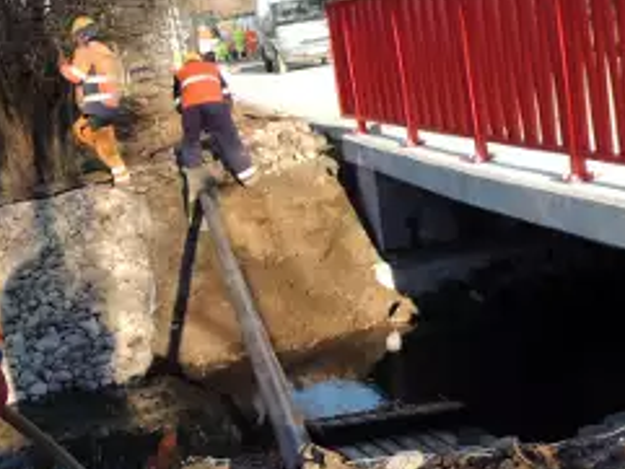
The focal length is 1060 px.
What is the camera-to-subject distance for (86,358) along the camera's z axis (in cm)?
965

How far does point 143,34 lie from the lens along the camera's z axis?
13094mm

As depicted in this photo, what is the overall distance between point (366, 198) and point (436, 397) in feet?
8.83

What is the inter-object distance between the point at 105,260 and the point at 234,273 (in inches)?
74.3

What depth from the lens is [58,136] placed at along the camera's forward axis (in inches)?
486

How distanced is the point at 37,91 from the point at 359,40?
4.09m

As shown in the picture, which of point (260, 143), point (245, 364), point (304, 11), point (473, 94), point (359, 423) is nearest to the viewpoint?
point (359, 423)

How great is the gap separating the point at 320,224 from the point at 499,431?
11.8 feet

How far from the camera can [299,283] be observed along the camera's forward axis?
10.2m

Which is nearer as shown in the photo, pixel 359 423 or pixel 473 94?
pixel 359 423

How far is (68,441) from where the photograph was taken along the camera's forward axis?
837 cm

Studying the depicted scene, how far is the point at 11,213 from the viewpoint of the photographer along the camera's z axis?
10.3 meters

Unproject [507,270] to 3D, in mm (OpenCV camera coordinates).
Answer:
(1849, 354, 10356)

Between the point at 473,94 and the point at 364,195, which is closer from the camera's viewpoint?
the point at 473,94

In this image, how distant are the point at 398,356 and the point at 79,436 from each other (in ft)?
9.64

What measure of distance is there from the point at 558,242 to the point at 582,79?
4544 millimetres

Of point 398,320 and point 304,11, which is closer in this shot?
point 398,320

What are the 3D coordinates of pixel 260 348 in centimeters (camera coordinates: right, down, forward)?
(-33, 71, 655)

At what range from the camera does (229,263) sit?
9.06 metres

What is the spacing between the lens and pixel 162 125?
14.6 meters

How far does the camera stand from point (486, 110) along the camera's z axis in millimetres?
7427

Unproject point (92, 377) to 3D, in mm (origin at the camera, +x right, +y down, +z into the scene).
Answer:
(-2028, 1311, 9604)

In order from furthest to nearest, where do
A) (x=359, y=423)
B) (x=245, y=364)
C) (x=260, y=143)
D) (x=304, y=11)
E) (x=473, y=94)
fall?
(x=304, y=11)
(x=260, y=143)
(x=245, y=364)
(x=473, y=94)
(x=359, y=423)
